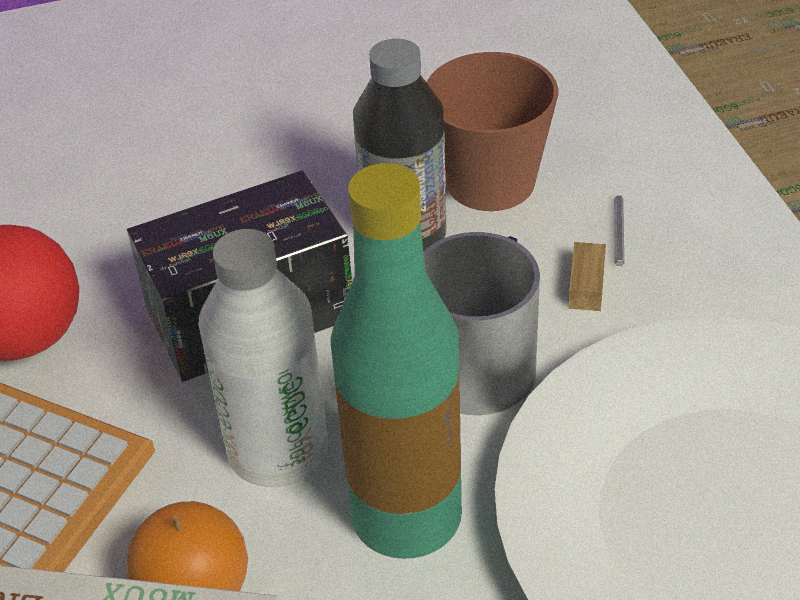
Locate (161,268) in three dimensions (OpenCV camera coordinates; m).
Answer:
(-0.136, -0.018, 0.772)

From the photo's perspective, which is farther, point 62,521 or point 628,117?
point 628,117

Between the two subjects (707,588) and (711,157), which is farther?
(711,157)

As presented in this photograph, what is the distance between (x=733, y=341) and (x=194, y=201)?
0.371 meters

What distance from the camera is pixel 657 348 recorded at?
78.3 centimetres

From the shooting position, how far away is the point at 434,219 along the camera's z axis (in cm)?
85.8

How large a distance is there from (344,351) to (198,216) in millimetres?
219

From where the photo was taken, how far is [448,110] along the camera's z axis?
0.903 m

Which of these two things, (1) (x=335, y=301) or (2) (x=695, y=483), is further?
(1) (x=335, y=301)

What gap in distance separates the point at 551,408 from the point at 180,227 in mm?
241

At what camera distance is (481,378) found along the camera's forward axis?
75.4 centimetres

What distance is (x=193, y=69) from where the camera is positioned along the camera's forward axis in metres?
1.027

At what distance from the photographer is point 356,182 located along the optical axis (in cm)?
57.0

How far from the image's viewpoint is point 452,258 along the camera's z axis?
777 millimetres

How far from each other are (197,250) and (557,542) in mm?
264

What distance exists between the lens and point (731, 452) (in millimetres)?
745

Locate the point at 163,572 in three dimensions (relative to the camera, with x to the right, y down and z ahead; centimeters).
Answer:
(-11.4, 13.2, 65.3)
